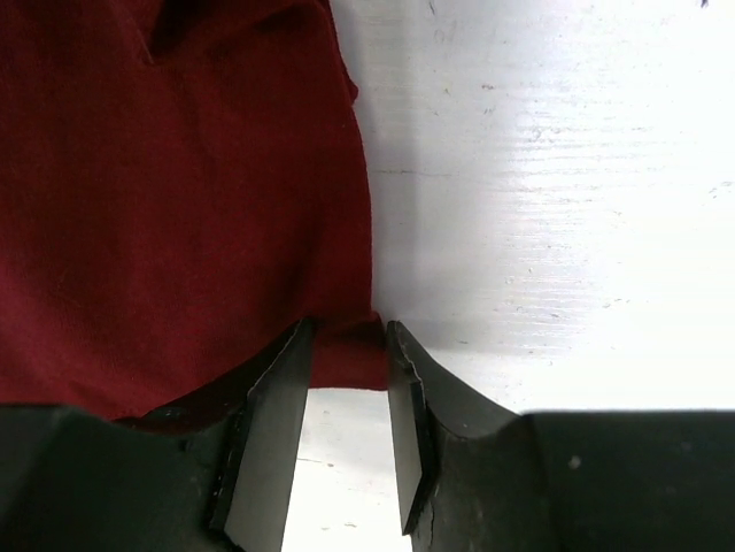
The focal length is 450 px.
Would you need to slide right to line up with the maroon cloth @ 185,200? no
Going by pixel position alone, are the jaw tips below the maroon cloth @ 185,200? yes
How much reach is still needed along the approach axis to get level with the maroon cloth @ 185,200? 11 mm
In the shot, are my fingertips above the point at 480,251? no
